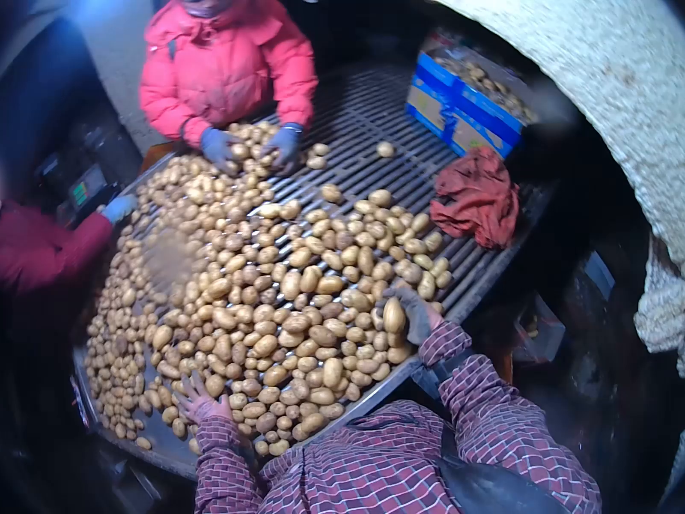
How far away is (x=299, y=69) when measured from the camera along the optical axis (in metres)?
0.617

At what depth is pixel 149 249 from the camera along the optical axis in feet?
2.134

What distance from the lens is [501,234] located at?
0.631 meters

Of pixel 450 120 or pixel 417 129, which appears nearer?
pixel 450 120

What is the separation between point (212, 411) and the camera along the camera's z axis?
44.9 centimetres

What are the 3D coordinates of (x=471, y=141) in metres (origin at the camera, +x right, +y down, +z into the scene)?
(0.413, -0.371, 0.717)

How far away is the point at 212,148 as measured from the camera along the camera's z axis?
2.113ft

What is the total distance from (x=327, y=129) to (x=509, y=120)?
59.1 centimetres

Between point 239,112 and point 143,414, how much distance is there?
3.234 feet

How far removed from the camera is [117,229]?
0.606 m

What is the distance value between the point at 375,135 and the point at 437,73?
0.313m

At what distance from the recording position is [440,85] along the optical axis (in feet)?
2.170

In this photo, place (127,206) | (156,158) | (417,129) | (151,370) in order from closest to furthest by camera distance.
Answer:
1. (151,370)
2. (127,206)
3. (417,129)
4. (156,158)

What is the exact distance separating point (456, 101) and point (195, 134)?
788 millimetres

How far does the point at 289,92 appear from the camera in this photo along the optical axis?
633mm

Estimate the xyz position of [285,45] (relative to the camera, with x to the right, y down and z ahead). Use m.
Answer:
(-0.177, -0.626, 0.583)

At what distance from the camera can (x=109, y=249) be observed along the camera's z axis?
59.4 centimetres

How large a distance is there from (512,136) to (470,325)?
2.790ft

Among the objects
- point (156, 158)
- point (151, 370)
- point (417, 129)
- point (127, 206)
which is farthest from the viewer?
point (156, 158)

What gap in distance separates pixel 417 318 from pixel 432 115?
0.706m

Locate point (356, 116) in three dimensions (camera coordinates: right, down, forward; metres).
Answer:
(0.048, -0.518, 0.878)

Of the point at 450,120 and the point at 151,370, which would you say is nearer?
the point at 151,370
